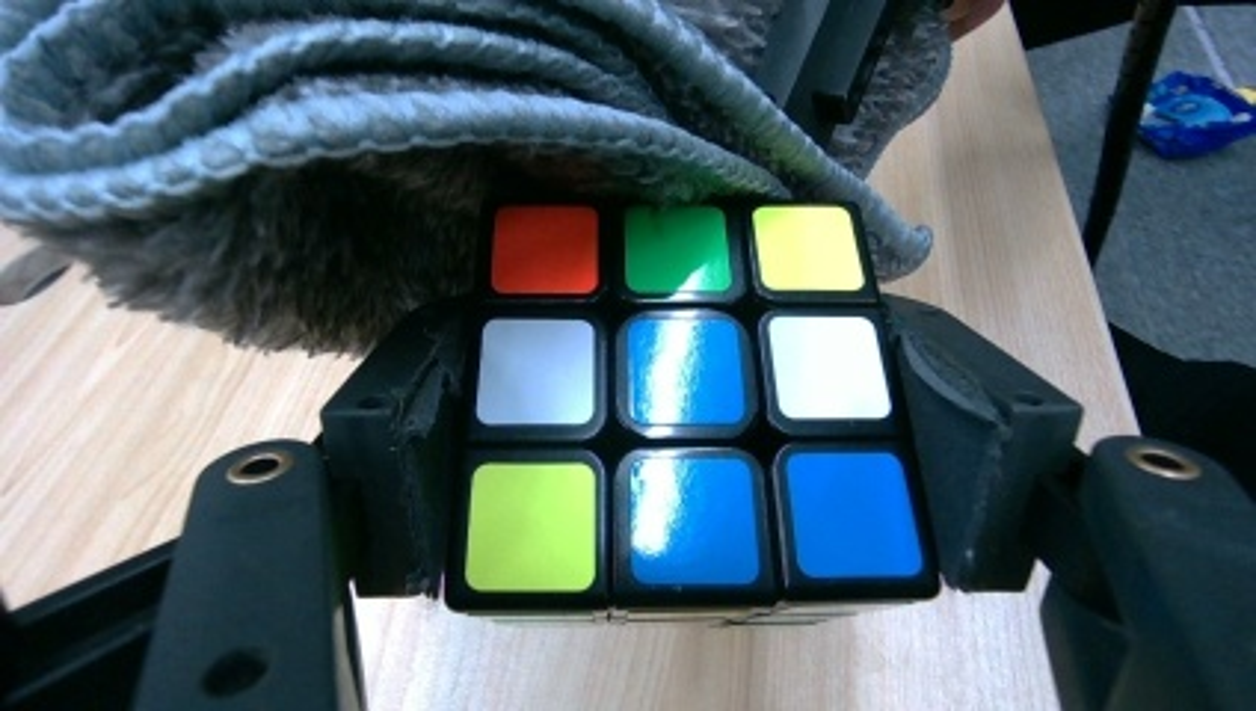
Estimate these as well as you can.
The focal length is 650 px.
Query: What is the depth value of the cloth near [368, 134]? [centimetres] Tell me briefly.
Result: The cloth near [368, 134] lies at roughly 7.3 cm from the camera.
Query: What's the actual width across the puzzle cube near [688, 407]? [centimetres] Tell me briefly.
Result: The puzzle cube near [688, 407] has a width of 5.9 cm.
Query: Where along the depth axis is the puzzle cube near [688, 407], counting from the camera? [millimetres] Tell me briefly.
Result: The distance from the camera to the puzzle cube near [688, 407] is 87 mm.
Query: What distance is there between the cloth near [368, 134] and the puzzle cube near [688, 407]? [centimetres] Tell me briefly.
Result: Going straight from the cloth near [368, 134] to the puzzle cube near [688, 407] covers 5.2 cm.
